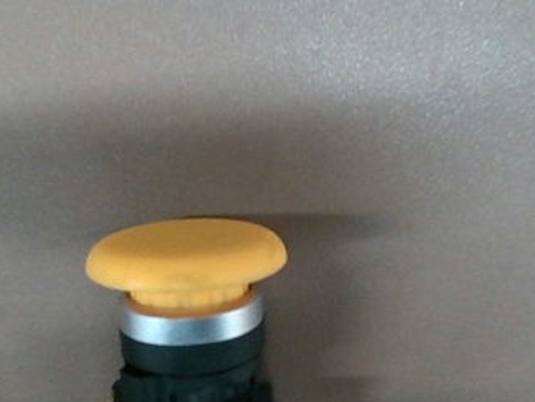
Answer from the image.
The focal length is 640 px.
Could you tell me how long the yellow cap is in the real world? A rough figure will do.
4 centimeters

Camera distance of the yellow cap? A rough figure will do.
12 centimeters

